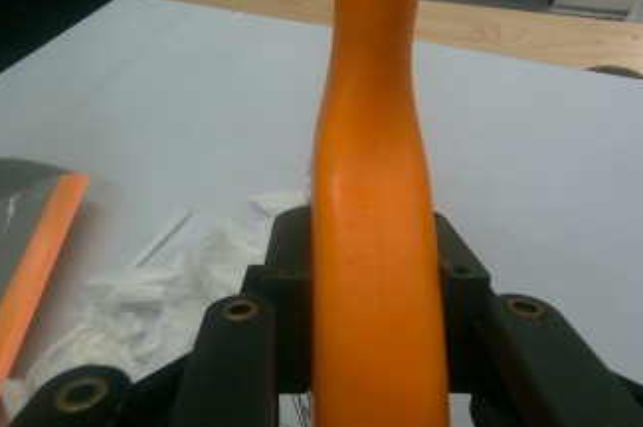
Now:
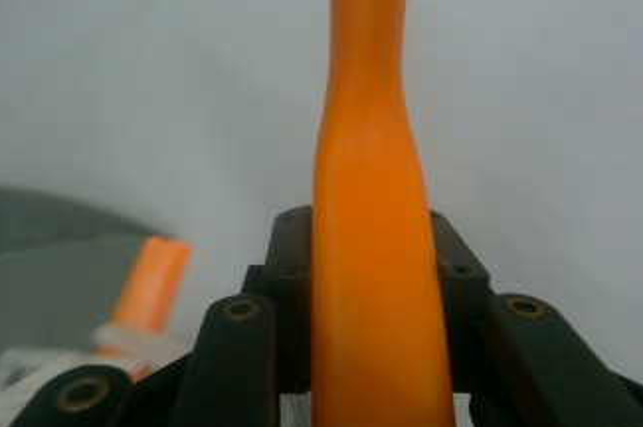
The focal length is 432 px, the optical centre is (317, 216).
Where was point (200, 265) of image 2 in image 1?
[120, 226]
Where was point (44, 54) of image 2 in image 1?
[15, 143]
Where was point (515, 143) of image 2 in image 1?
[290, 134]
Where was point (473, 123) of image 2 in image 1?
[270, 129]
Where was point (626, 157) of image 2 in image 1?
hidden
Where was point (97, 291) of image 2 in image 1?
[58, 253]
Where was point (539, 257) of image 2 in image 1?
[298, 181]
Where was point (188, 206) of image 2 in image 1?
[112, 200]
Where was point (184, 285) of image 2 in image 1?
[111, 238]
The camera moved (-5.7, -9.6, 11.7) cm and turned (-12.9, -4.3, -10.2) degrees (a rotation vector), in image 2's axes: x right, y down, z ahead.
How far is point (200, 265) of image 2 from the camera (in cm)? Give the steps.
Same point in image 1: (120, 226)
Lens distortion: small
Corrected for the turn = (120, 226) rotated by (12.9, 4.3, 10.2) degrees = (163, 97)
Disparity in y = 97 - 265 = -168 px
Pixels from centre = 97 - 216 = -119 px
Depth = (focal length · move down - pixels from centre · move ahead) / disparity = (432 · (-9.6) - (-119) · 11.7) / (-168) = (-4147.2 - (-1392.3)) / (-168) = -2754.9 / (-168) = 16.4 cm
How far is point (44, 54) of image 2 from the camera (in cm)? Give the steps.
Same point in image 1: (15, 143)
Lens distortion: small
Corrected for the turn = (15, 143) rotated by (12.9, 4.3, 10.2) degrees = (66, -9)
Disparity in y = -9 - 54 = -63 px
Pixels from centre = -9 - 216 = -225 px
Depth = (focal length · move down - pixels from centre · move ahead) / disparity = (432 · (-9.6) - (-225) · 11.7) / (-63) = (-4147.2 - (-2632.5)) / (-63) = -1514.7 / (-63) = 24.0 cm
